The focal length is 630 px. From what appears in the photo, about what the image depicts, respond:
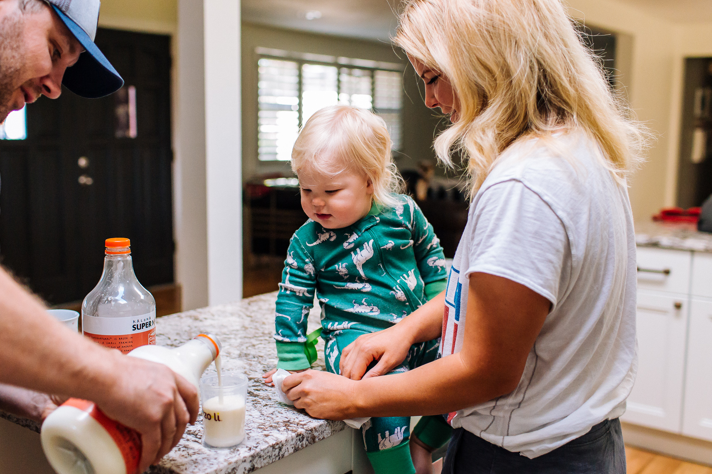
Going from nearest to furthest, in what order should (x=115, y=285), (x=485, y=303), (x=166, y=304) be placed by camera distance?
1. (x=485, y=303)
2. (x=115, y=285)
3. (x=166, y=304)

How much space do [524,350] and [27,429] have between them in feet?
2.65

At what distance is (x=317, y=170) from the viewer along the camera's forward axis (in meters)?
1.11

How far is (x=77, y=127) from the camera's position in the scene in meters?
5.16

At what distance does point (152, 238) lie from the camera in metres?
5.78

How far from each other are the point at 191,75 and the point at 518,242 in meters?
2.17

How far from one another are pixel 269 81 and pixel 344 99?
1264mm

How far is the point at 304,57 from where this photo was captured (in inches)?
317

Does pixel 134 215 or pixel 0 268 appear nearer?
pixel 0 268

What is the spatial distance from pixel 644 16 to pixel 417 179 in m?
2.54

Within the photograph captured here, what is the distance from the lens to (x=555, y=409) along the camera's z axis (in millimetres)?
804

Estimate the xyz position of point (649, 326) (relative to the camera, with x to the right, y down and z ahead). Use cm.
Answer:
(126, 38, 271)

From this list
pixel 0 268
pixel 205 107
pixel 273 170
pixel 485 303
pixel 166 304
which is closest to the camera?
pixel 0 268

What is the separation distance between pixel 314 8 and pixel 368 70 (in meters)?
2.40

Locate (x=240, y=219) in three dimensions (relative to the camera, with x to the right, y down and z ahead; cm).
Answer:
(-50, -8, 274)

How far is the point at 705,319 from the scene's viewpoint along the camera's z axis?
101 inches

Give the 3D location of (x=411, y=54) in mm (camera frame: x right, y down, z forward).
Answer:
(74, -244, 840)

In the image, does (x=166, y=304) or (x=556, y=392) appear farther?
(x=166, y=304)

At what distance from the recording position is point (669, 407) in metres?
2.69

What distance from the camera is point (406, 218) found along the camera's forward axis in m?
1.19

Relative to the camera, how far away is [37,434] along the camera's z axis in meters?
1.01

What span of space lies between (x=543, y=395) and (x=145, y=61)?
5503mm

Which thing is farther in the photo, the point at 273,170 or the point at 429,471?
the point at 273,170
